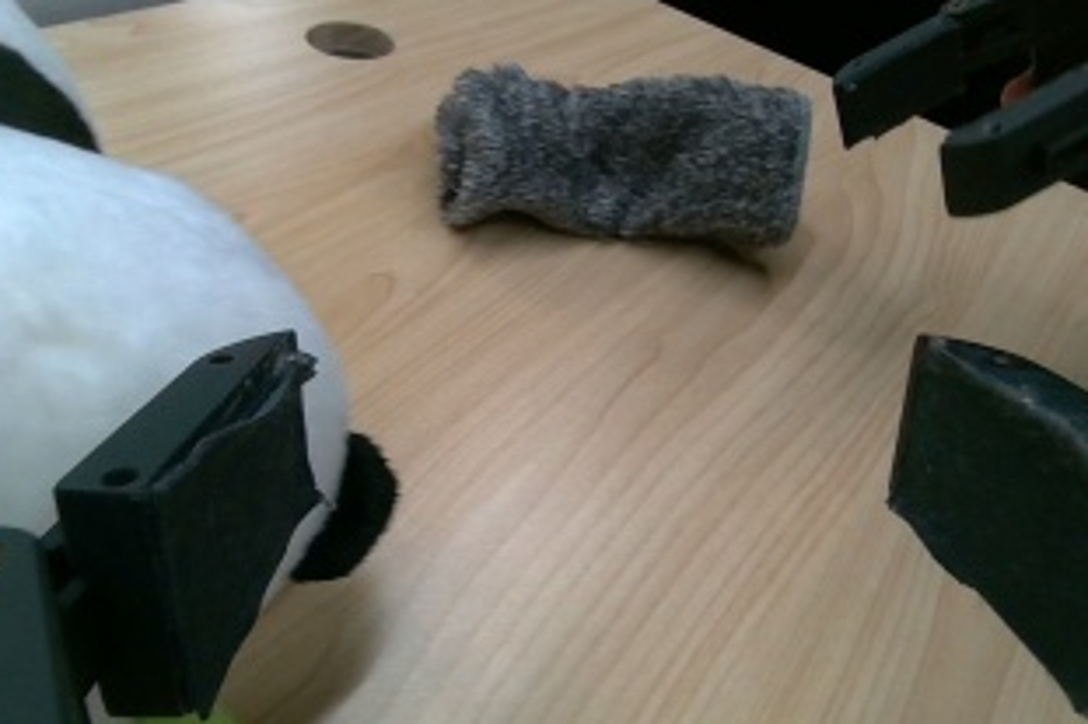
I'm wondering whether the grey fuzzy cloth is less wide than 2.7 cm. No
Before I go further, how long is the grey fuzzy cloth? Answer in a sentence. That's around 14.5 cm.
